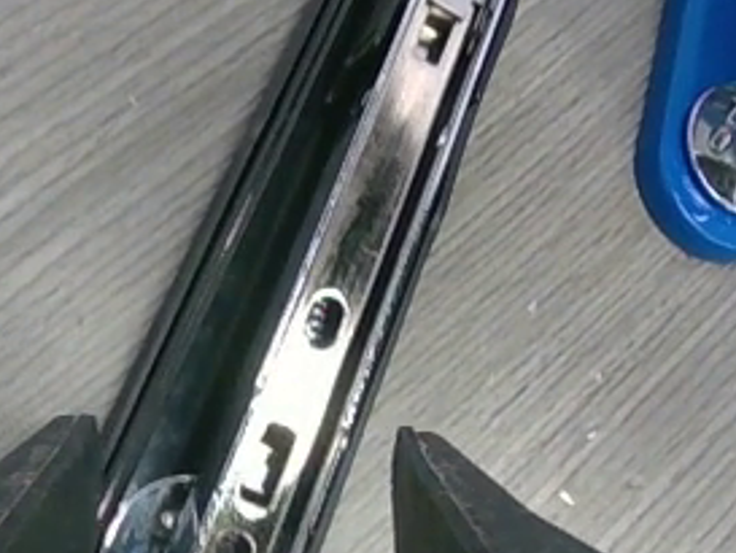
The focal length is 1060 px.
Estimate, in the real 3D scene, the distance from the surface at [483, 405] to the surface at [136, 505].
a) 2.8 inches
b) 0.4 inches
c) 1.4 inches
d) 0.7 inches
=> a
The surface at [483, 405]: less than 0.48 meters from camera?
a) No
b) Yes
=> b
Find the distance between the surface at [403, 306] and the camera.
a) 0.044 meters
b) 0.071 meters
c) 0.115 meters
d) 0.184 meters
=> d
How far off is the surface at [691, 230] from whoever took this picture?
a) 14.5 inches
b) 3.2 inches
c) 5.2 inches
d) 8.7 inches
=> d
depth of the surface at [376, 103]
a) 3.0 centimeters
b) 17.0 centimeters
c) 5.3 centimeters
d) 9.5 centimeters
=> b
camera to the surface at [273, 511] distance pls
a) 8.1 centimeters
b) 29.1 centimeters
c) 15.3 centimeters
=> c
